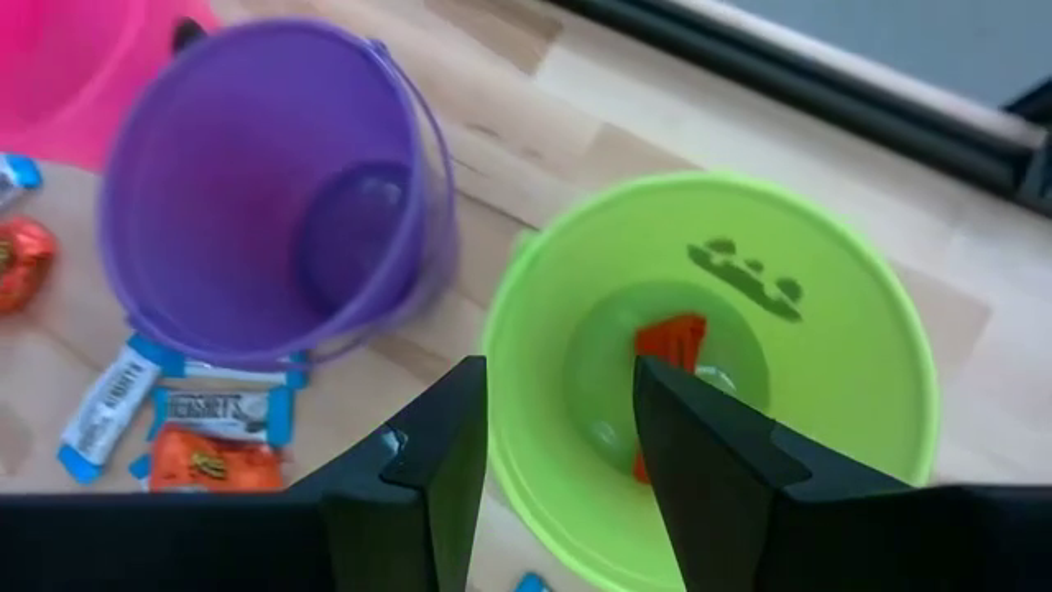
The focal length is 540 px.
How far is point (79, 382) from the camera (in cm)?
35.0
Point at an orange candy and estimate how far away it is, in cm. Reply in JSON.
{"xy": [199, 462], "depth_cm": 30.9}
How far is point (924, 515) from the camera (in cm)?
4.2
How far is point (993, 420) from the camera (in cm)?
25.9
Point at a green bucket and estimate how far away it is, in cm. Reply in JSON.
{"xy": [699, 244], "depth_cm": 23.4}
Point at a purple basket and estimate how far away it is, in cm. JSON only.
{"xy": [280, 216], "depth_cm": 31.7}
